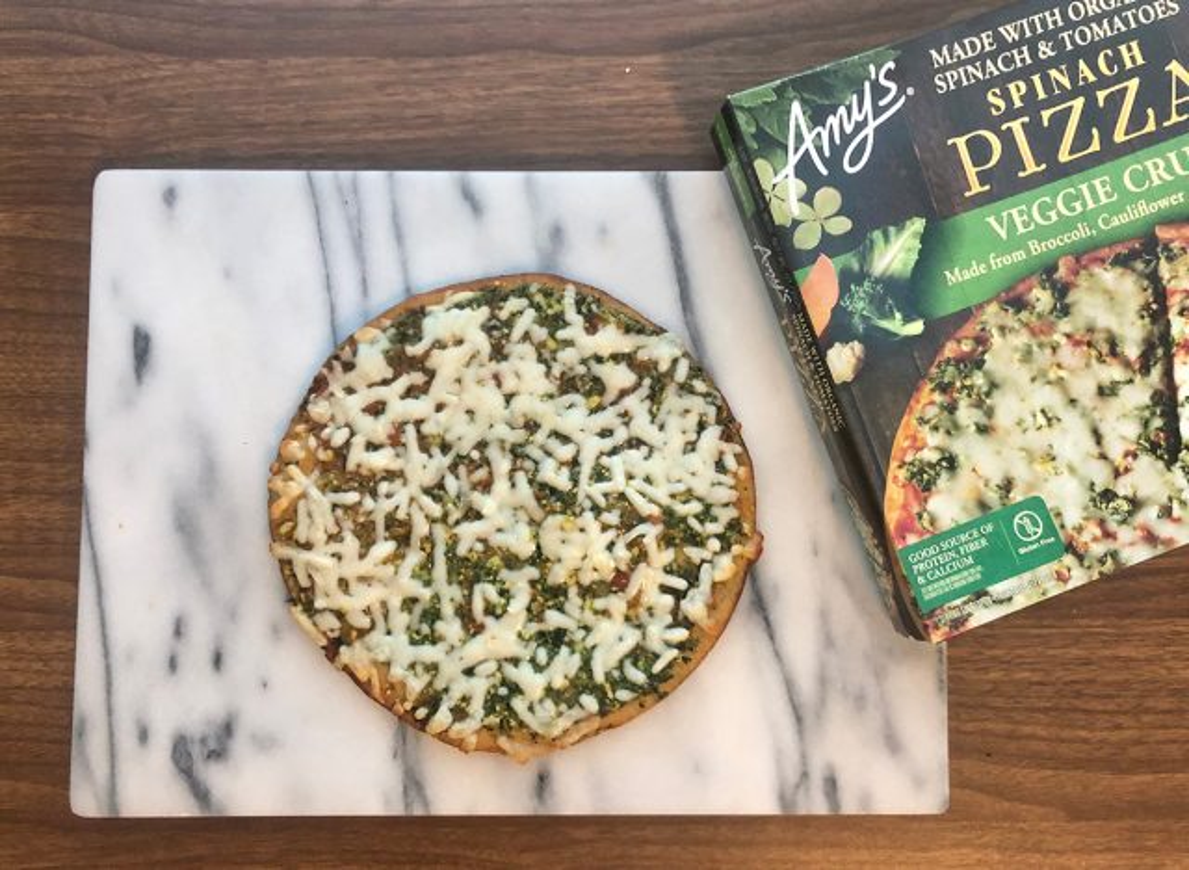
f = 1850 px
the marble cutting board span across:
41.8 cm
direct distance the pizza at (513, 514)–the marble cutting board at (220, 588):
14.3 cm
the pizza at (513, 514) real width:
22.0 cm
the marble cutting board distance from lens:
85.6 cm
